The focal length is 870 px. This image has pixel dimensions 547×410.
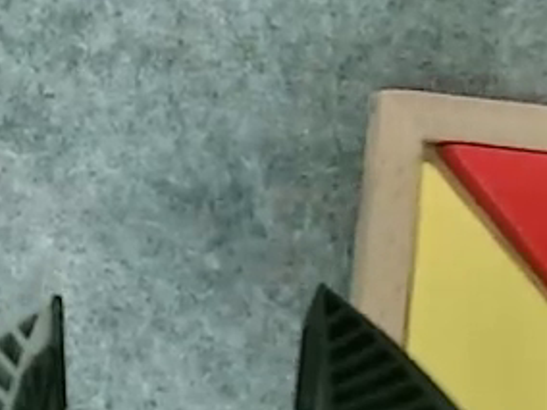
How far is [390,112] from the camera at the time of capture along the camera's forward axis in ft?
0.62

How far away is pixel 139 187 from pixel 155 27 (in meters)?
0.04

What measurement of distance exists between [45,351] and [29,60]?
0.09 metres

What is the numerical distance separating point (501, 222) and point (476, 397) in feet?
0.12

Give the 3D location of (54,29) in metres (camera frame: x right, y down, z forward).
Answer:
(-0.047, -0.038, 0.184)

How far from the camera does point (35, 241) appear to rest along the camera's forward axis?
183 mm

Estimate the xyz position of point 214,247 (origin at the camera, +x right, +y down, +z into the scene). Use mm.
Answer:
(-13, 9, 190)

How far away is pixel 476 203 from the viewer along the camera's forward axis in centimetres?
19.3

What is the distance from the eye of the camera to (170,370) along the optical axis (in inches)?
7.39

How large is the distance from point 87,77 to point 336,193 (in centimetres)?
6.0

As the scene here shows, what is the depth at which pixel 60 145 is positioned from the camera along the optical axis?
184 mm

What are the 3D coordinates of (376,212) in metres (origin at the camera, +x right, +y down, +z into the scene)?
(0.022, 0.002, 0.189)

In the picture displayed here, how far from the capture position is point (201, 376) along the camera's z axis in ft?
0.62

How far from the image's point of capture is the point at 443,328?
0.19 metres

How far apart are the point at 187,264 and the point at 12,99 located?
0.172 feet

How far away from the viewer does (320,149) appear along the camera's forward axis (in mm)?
194

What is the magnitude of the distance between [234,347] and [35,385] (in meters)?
0.09

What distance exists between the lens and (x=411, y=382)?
11.1 cm
